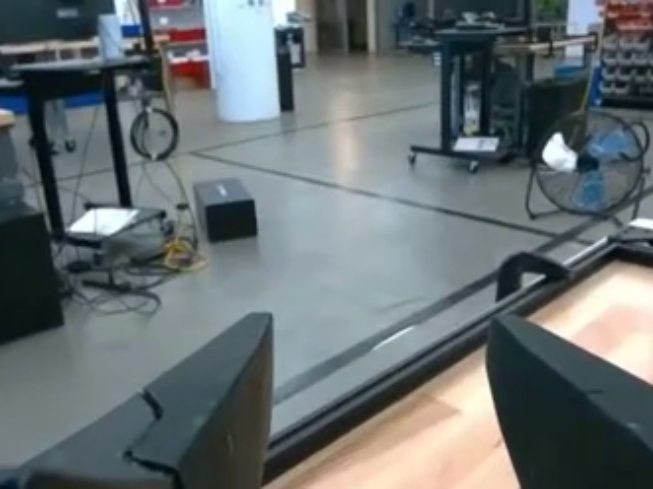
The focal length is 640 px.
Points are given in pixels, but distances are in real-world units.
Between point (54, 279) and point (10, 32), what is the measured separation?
104.6 cm

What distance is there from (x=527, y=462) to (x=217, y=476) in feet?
0.148

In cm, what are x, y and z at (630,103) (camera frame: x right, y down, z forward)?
(240.5, -111.9, 501.1)

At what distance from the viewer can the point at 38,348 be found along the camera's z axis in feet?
8.111

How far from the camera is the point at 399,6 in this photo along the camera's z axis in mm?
5585

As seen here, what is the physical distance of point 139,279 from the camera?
299.4cm

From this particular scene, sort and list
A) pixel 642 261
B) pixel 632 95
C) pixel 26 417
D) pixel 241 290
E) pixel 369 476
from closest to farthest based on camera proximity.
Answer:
pixel 369 476 < pixel 642 261 < pixel 26 417 < pixel 241 290 < pixel 632 95

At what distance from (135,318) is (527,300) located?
2245 mm

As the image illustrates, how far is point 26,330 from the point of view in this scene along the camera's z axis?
257.2cm

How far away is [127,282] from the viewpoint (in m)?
2.985

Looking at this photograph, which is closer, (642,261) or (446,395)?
(446,395)

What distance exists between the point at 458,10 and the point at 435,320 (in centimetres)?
261.8

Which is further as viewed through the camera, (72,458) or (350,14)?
(350,14)

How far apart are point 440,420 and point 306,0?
5765 millimetres

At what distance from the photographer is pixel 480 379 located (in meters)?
0.518

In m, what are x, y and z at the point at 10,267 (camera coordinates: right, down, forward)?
(-1.227, 0.087, 2.472)

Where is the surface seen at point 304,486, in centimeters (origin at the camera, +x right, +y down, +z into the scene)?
(-1.4, 15.9, 42.5)

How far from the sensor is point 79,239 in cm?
313.6

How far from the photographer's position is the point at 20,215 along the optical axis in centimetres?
245.8

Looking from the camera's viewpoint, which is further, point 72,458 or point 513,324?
point 513,324

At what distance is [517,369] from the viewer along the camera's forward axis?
3.67 inches

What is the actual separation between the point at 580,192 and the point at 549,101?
0.847m

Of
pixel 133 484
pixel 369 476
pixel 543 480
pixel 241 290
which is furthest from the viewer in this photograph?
pixel 241 290
